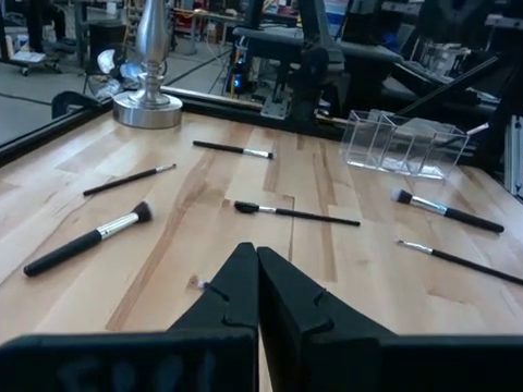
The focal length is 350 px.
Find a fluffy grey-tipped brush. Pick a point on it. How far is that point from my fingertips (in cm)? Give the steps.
Where the fingertips would meet: pixel (260, 260), depth ≈ 11.0 cm
Fluffy grey-tipped brush: pixel (138, 218), depth ≈ 32.7 cm
Forward = object depth - fingertip depth = 32.7 - 11.0 = 21.7 cm
Right of the fingertips ≈ -9.2 cm
Down from the fingertips ≈ -0.1 cm
Straight-line distance = sqrt(forward^2 + right^2 + down^2) = sqrt(21.7^2 + (-9.2)^2 + (-0.1)^2) = 23.6 cm
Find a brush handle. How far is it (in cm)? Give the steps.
Location: (44, 262)
Edge pixels: (24, 273), (100, 234)
Size in the image = sqrt((100 - 24)^2 + (273 - 234)^2) = 85 px
Real size ≈ 6.3 cm
Distance from the camera = focal length * real size / size in the image = 350 * 6.3 / 85 = 25.9 cm
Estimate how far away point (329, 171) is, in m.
0.46
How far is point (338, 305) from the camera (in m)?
0.07
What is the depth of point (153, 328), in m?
0.24
